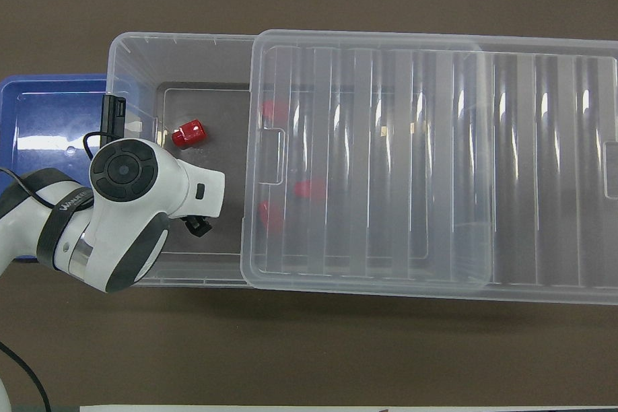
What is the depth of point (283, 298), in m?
0.835
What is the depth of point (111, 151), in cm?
48.6
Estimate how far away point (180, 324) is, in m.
0.830
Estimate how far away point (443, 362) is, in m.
0.818
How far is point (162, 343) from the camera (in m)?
0.820
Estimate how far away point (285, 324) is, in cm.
82.7
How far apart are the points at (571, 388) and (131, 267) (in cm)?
78.7
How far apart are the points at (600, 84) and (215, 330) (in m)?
0.736
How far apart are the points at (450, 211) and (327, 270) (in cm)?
19.8
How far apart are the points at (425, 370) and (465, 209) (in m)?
0.327
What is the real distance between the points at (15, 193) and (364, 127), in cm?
46.2
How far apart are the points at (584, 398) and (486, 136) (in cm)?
52.0
